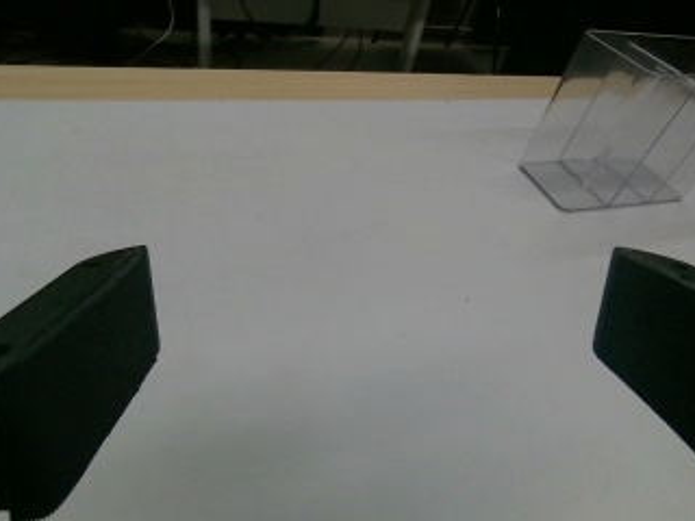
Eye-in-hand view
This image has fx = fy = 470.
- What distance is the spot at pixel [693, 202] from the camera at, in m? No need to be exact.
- 0.37 m
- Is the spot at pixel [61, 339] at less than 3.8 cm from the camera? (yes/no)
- no
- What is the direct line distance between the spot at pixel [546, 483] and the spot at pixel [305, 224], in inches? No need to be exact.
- 7 in
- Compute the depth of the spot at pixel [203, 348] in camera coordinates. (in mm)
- 205 mm
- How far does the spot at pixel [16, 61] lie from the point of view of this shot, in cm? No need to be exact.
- 143 cm
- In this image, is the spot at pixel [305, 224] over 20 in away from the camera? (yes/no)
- no
